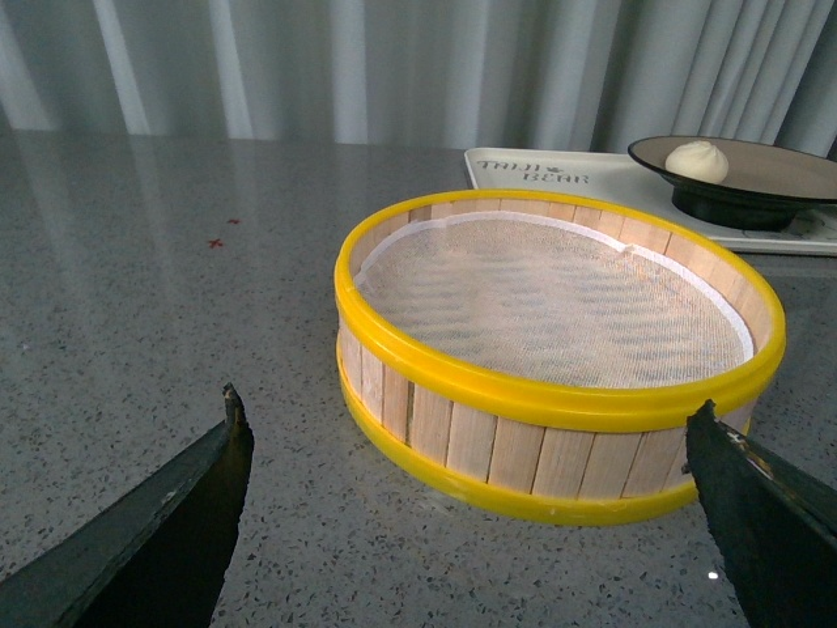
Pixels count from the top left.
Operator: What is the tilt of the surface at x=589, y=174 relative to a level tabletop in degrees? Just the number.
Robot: 3
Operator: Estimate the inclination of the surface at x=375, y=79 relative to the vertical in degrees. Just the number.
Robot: 3
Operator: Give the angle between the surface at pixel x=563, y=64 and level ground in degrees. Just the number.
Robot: 84
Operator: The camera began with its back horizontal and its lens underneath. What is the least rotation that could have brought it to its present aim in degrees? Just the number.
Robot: 59
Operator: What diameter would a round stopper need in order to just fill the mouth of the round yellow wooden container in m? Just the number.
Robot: 0.211
